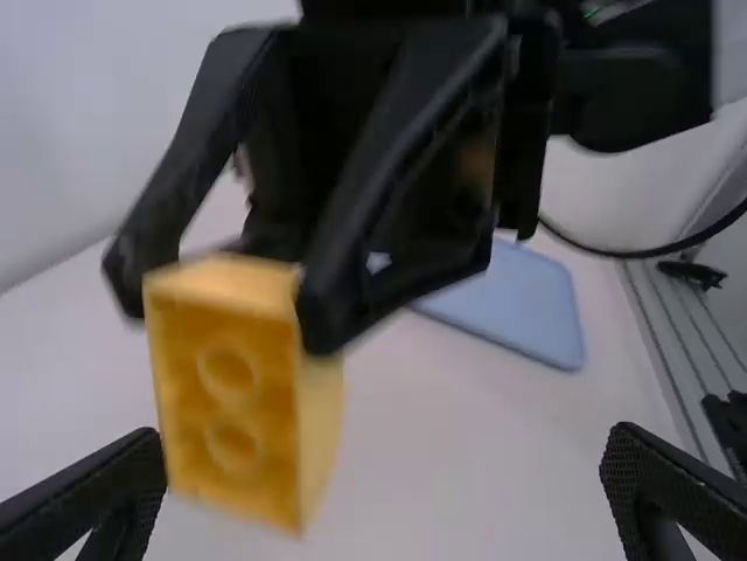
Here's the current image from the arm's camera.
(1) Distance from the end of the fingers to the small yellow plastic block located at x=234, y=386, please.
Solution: around 3.6 cm
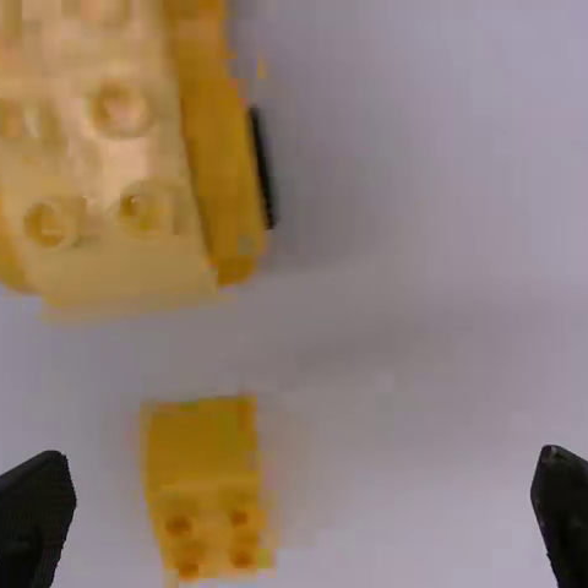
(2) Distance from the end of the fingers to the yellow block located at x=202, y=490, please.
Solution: around 3.3 cm
